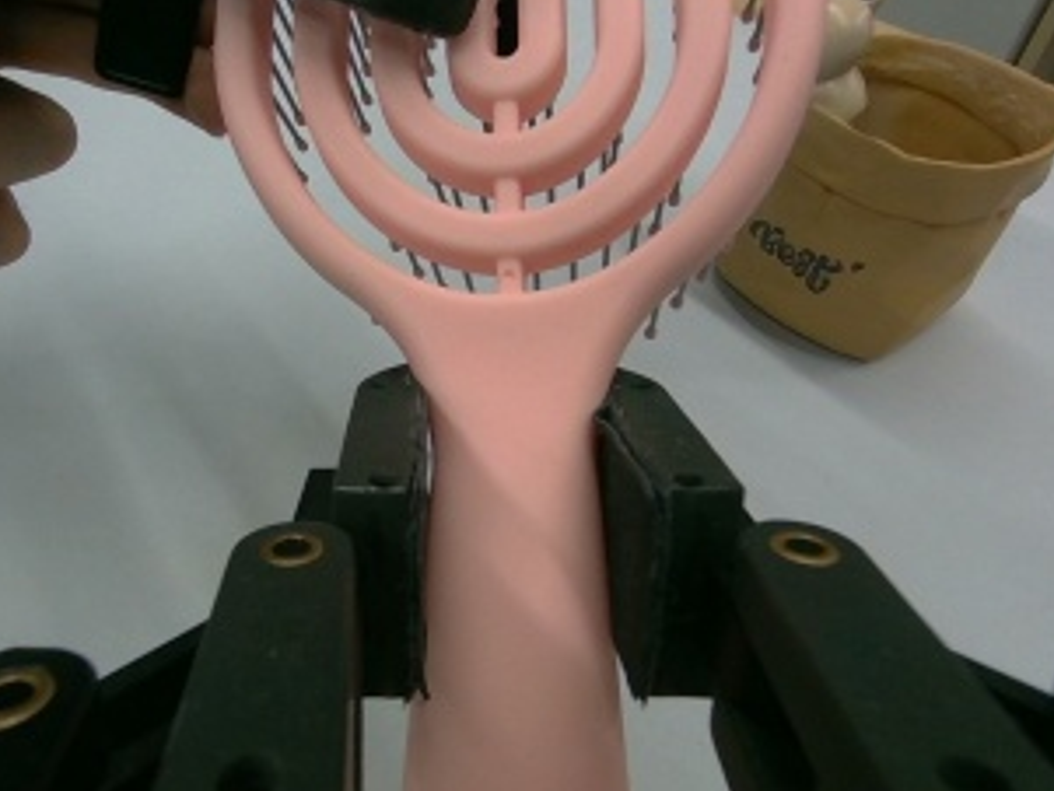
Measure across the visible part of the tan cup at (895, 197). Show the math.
Physical size ≈ 9.9 cm
Endpoints: (808, 339), (983, 56)
Size in the image = sqrt((983 - 808)^2 + (339 - 56)^2) = 333 px
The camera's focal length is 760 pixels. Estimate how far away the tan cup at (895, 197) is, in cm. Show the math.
Distance from the camera = focal length * physical size / size in the image = 760 * 9.9 / 333 = 22.6 cm
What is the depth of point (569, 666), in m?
0.09
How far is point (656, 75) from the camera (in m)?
0.39
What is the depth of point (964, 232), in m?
0.21
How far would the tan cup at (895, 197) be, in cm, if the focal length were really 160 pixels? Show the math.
Distance from the camera = focal length * physical size / size in the image = 160 * 9.9 / 333 = 4.8 cm
